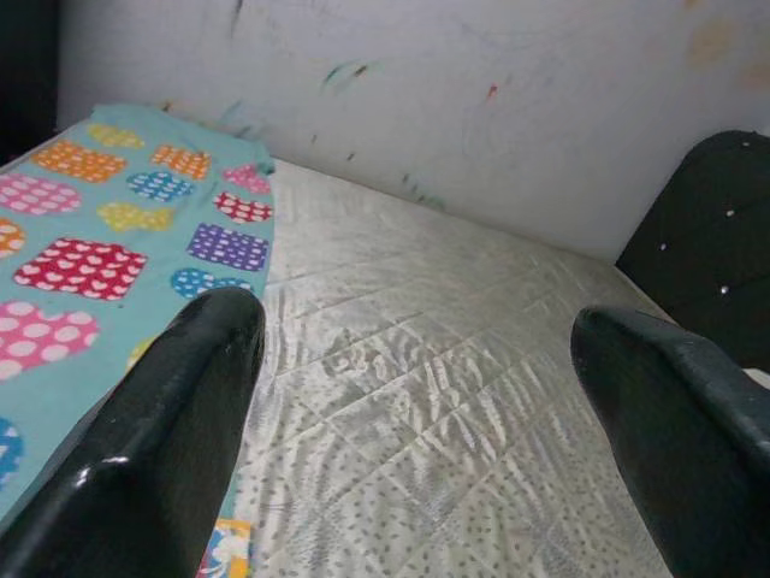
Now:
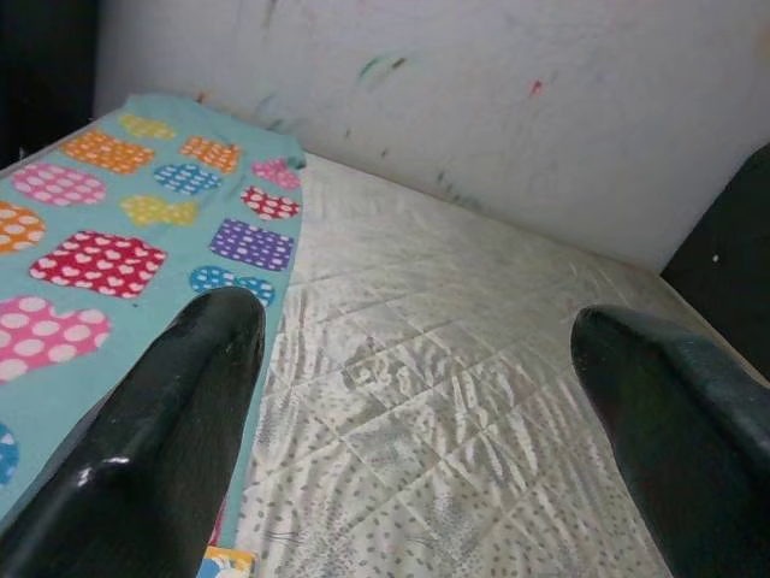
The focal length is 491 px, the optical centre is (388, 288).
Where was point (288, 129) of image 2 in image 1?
[255, 136]
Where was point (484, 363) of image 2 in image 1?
[454, 349]
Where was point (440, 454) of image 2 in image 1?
[417, 431]
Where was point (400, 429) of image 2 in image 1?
[379, 410]
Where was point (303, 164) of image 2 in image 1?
[272, 169]
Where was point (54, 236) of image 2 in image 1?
[35, 244]
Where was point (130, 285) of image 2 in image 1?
[114, 288]
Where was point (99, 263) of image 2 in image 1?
[81, 268]
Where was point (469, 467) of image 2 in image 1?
[444, 441]
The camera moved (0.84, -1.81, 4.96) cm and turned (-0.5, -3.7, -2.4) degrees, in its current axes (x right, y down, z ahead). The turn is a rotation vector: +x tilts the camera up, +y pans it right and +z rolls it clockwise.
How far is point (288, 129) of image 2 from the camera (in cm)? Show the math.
Same point in image 1: (255, 136)
Lens distortion: small
Without the rotation = (255, 136) rotated by (0.5, 3.7, 2.4) degrees = (295, 129)
Disparity in x = 295 - 288 = 7 px, too small to triangulate
Depth by eye ~ 137.0 cm
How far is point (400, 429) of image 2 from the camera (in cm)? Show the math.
Same point in image 1: (379, 410)
Lens distortion: small
Without the rotation = (379, 410) rotated by (0.5, 3.7, 2.4) degrees = (406, 406)
Disparity in y = 406 - 429 = -23 px
Pixels from centre = 406 - 288 = 118 px
Depth = (focal length * move down - pixels from centre * move ahead) / disparity = (491 * (-1.81) - 118 * 4.96) / (-23) = (-888.71 - 585.28) / (-23) = -1473.99 / (-23) = 64.1 cm
